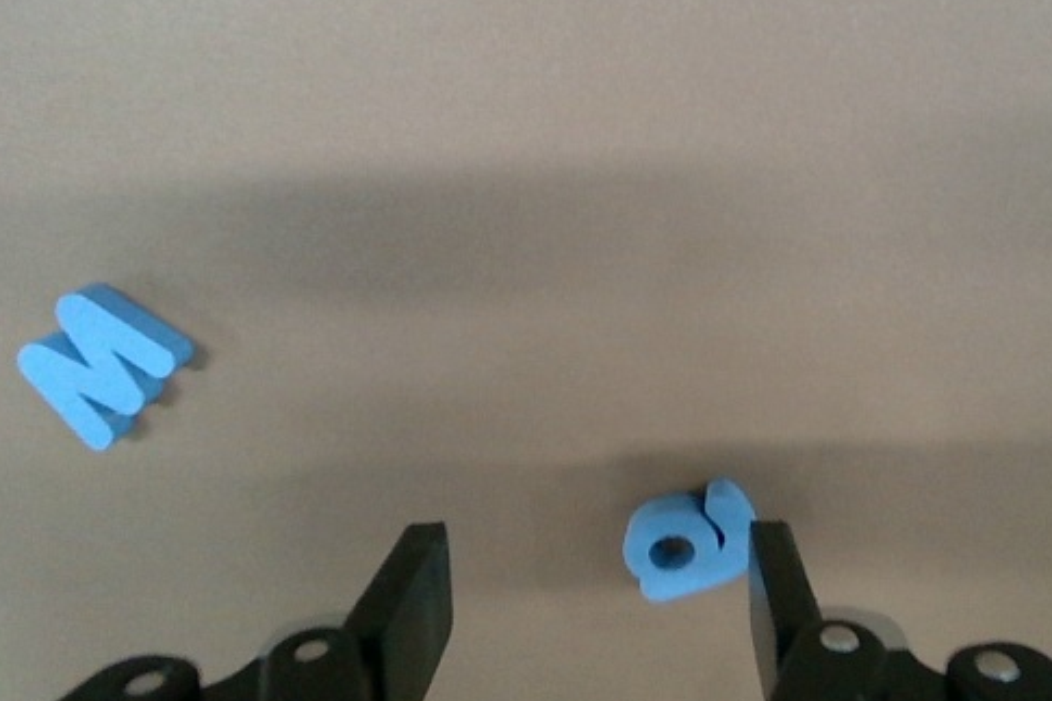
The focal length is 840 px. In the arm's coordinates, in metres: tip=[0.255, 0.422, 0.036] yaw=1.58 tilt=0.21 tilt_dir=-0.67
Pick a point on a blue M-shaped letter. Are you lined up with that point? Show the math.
Blue M-shaped letter: at (107, 367)
Going straight down, the gripper lands at: (631, 443)
Offset right in the picture ≈ -0.132 m
Offset up in the picture ≈ 0.017 m
Picture right, in the arm's axes = (cos(yaw), sin(yaw)) = (cos(1.58), sin(1.58)) = (-0.009, 1.000)
Picture up, in the arm's axes = (-sin(yaw), cos(yaw)) = (-1.000, -0.009)
Move = offset right × picture right + offset up × picture up = -0.132 × (-0.009, 1.000) + 0.017 × (-1.000, -0.009) = (-0.016, -0.132) m
New position = tip + move = (0.255, 0.422) + (-0.016, -0.132) = (0.239, 0.290) m
Length of the move = √((-0.016)² + (-0.132)²) = 0.133 m
Lined up (within 0.02 m)? 0.133 ≥ 0.02, so no
